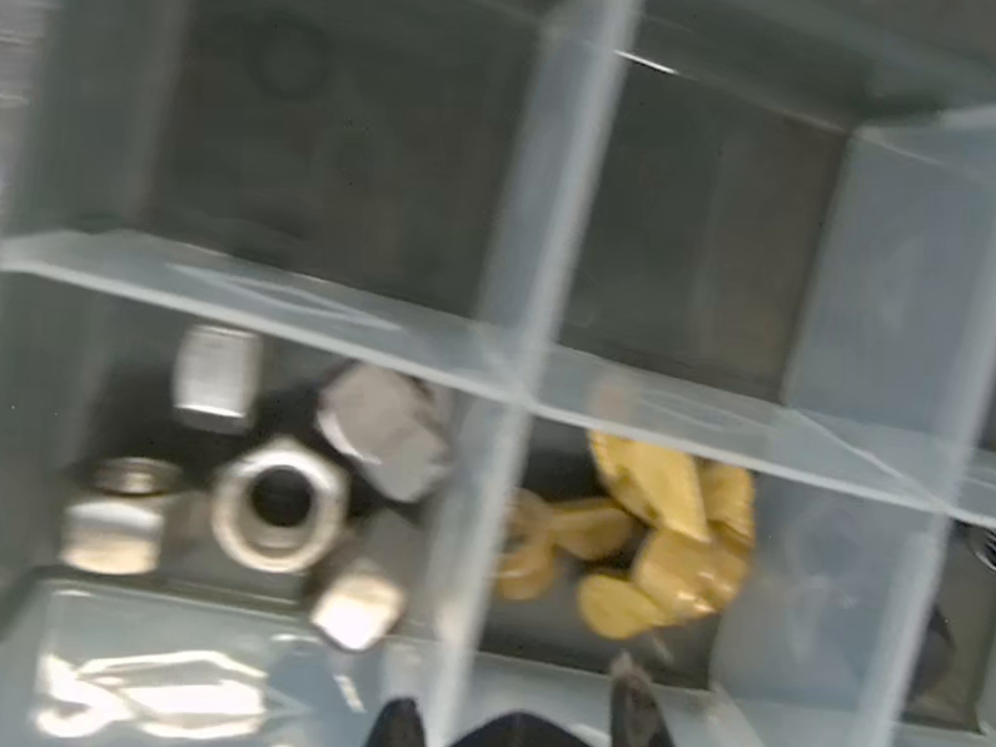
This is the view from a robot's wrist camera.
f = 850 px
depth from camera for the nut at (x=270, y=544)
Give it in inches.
It's about 6.5 inches away.
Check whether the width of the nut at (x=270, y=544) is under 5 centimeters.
yes
